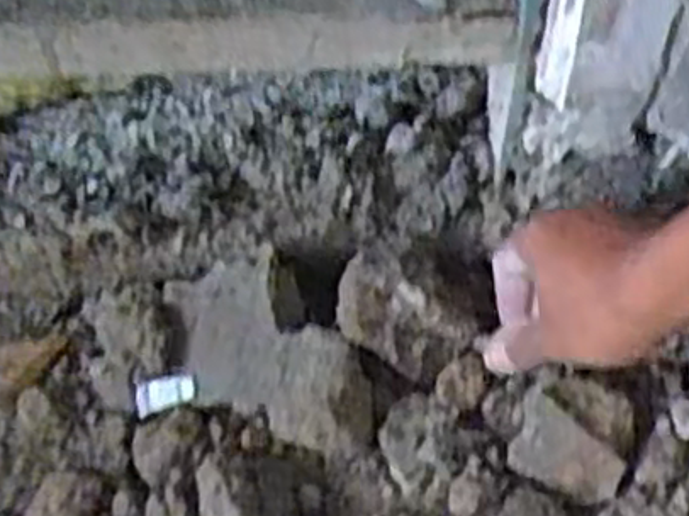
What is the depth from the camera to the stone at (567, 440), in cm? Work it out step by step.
Opposite edges: (594, 383), (557, 493)
Real size across the view ≈ 5.5 cm
Size in pixels = √((594 - 557)² + (493 - 383)²) = 116 px
Focal length ≈ 1140 px
Depth = focal length · real size / size in pixels = 1140 · 5.5 / 116 = 54.1 cm
